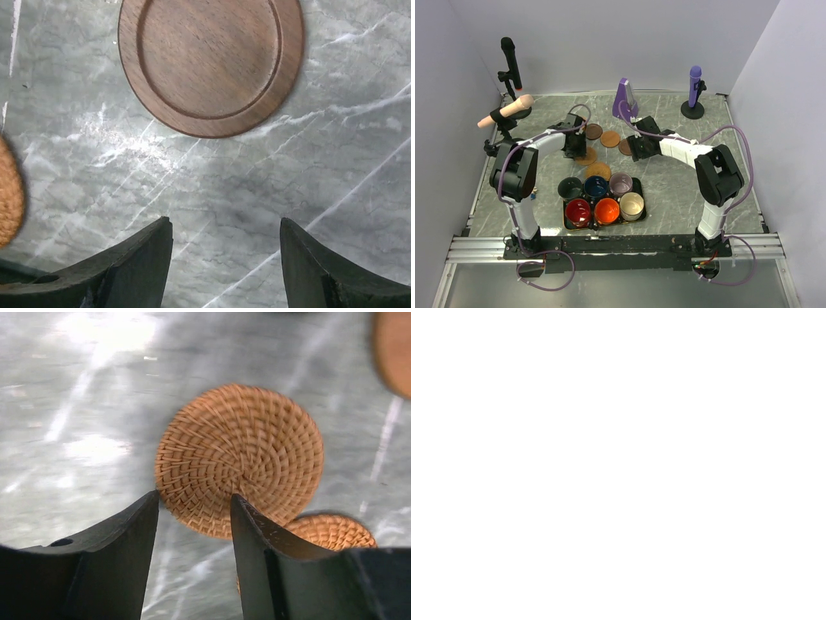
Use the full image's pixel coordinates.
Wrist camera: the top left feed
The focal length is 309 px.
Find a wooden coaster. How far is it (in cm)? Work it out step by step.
Location: (210, 59)
Endpoints: (123, 69), (298, 69)
Size in pixels = 298 - 123 = 175 px
Actual size ≈ 8.6 cm
Depth = focal length × actual size / size in pixels = 309 × 8.6 / 175 = 15.2 cm
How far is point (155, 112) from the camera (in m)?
0.158
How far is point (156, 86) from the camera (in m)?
0.155
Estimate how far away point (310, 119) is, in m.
0.160
